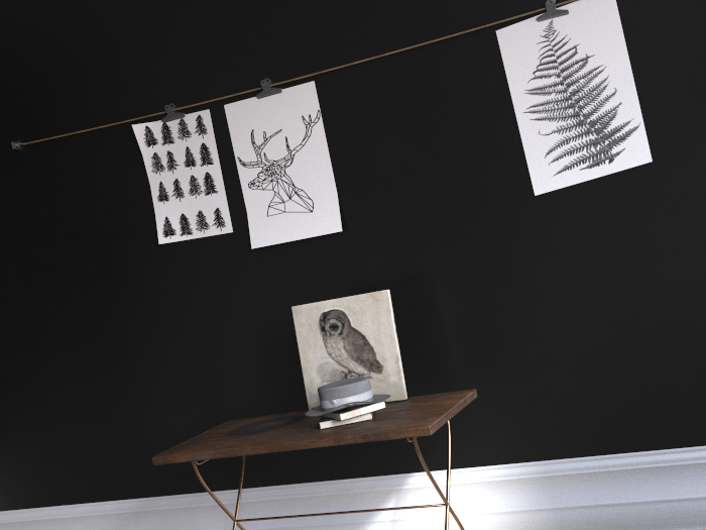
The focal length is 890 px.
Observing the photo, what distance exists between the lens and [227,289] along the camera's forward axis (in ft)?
13.6

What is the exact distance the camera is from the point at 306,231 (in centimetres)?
393

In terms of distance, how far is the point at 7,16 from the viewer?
450 centimetres

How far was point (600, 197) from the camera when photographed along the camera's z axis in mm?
3427

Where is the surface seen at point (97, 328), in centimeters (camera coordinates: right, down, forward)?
(-126, 32, 448)

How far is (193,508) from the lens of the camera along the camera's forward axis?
4.34 metres

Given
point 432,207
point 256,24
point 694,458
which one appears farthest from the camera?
point 256,24

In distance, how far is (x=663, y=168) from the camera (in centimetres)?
332

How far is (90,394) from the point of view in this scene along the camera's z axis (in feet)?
14.9

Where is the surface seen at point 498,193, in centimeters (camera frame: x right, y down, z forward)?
(59, -29, 359)

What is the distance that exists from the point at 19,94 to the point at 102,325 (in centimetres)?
119

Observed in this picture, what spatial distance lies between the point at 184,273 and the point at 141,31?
1.10m

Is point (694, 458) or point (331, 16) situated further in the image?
point (331, 16)

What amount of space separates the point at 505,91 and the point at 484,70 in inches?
4.8

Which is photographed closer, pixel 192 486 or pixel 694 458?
pixel 694 458

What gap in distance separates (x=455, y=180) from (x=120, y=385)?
1994 millimetres

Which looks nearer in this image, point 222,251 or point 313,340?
point 313,340

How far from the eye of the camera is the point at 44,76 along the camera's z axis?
445 centimetres

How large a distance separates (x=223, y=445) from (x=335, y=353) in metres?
0.59

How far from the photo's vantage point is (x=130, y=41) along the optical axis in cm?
423

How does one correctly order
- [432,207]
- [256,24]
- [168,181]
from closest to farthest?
1. [432,207]
2. [256,24]
3. [168,181]

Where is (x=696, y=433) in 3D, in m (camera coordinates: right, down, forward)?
(1.33, 0.65, 3.36)

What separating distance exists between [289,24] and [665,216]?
1755mm
